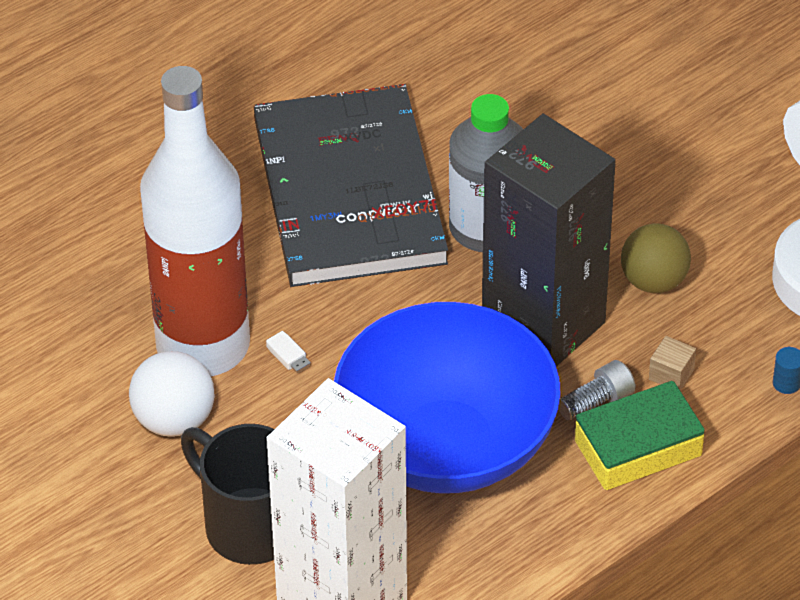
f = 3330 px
1. Let me know the depth of the bottle at (194, 235). No need to be exact.
2.5 m
2. Is the surface at (520, 347) nearer than 6 m to the camera or not?
Yes
3. distance from camera to the sponge at (639, 435)? No need to be exact.
2.6 m
4. Checking: how far is the plug at (288, 352) from my camera right now? No need to be exact.
2.7 m
